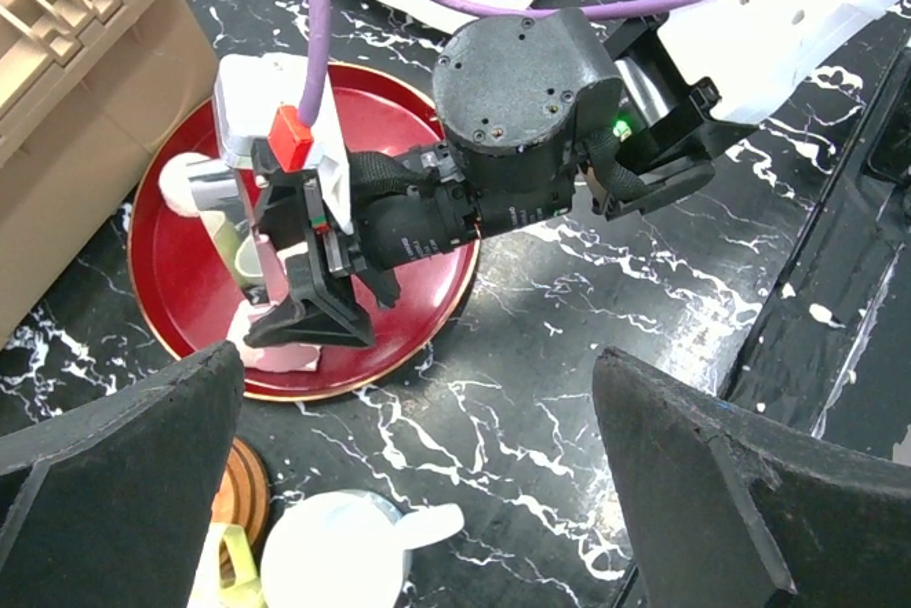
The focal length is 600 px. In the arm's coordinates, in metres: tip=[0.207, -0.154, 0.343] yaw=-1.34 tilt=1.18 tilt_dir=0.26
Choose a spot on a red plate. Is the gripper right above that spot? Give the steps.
Red plate: pixel (185, 287)
Spot straight below the gripper: (449, 429)
Error right in the picture ≈ -0.227 m
Error up in the picture ≈ 0.119 m
Picture right, in the arm's axes = (cos(yaw), sin(yaw)) = (cos(-1.34), sin(-1.34)) = (0.229, -0.973)
Picture up, in the arm's axes = (-sin(yaw), cos(yaw)) = (0.973, 0.229)
Move = error right × picture right + error up × picture up = -0.227 × (0.229, -0.973) + 0.119 × (0.973, 0.229) = (0.064, 0.248) m
Goal = tip + move = (0.207, -0.154) + (0.064, 0.248) = (0.271, 0.094) m
Length of the move = √(0.064² + 0.248²) = 0.256 m
Lined up (within 0.02 m)? 0.256 ≥ 0.02, so no
